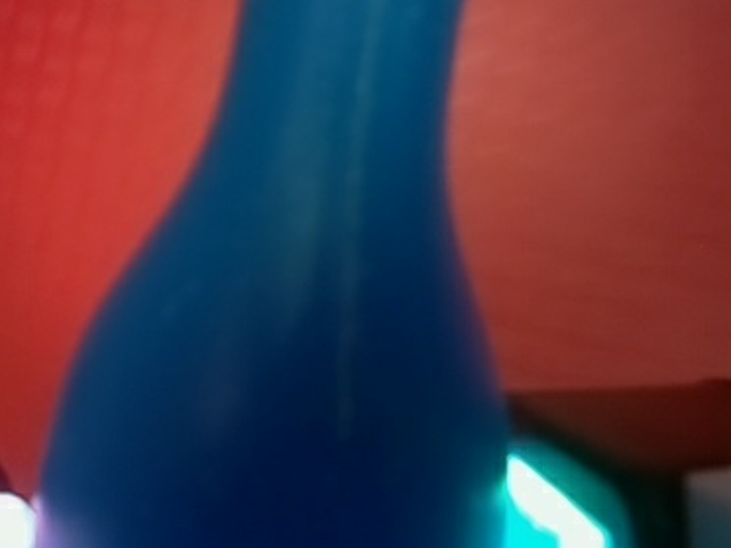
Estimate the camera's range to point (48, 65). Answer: Approx. 13.6 cm.
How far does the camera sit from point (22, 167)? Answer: Approx. 14.1 cm.
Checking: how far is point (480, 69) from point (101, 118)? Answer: Approx. 8.4 cm.
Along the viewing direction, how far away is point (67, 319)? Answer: Approx. 14.8 cm.
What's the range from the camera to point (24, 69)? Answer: Approx. 13.6 cm.
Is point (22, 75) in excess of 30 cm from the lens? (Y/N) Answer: N.
